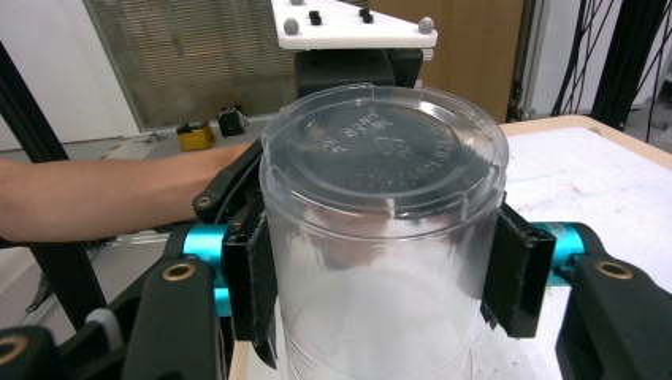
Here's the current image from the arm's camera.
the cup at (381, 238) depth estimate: 0.067 meters
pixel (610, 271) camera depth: 0.067 meters
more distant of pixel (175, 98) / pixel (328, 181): pixel (175, 98)
